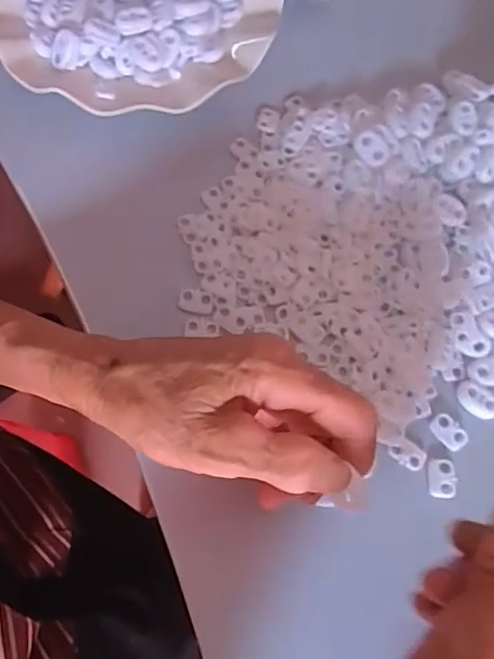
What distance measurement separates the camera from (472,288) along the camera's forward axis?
33.8 cm

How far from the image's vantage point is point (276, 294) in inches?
12.48

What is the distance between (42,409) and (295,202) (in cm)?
70.9

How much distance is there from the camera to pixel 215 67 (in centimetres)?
33.7

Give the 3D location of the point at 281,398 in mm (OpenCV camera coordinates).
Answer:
(11, 27, 235)

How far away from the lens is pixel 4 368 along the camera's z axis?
10.09 inches

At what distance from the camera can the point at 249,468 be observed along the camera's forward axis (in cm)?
22.4

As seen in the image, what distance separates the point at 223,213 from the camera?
12.91 inches

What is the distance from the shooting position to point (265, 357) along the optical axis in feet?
0.757

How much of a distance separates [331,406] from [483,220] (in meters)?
0.173

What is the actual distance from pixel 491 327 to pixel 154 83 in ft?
0.740

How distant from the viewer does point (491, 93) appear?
363mm

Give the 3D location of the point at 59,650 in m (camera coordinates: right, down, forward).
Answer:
(-0.124, 0.209, 0.361)

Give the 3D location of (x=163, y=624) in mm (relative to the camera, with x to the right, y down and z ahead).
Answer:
(-60, 198, 387)

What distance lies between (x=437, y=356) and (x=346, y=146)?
0.130 meters

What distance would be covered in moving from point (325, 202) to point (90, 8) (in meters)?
0.176

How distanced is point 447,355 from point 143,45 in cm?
23.5

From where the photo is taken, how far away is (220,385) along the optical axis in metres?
0.226
